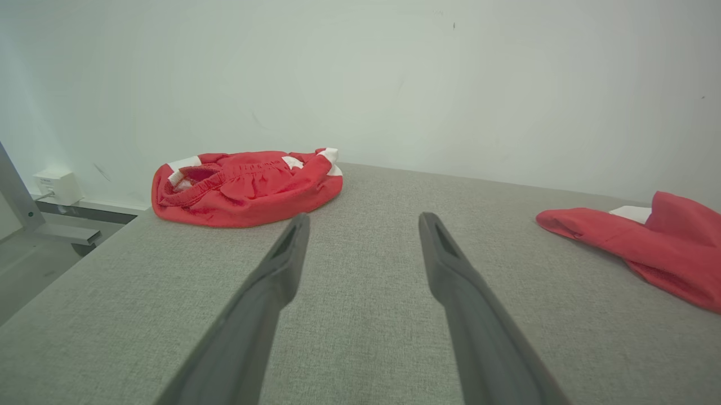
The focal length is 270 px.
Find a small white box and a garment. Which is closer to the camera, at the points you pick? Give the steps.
Small white box: at (69, 189), depth ≈ 71.4 cm
Garment: at (239, 190), depth ≈ 30.4 cm
Compare the depths: 30.4 < 71.4
Closer to the camera: garment
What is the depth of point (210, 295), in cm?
23.0
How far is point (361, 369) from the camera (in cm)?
19.3
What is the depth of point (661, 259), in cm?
26.8
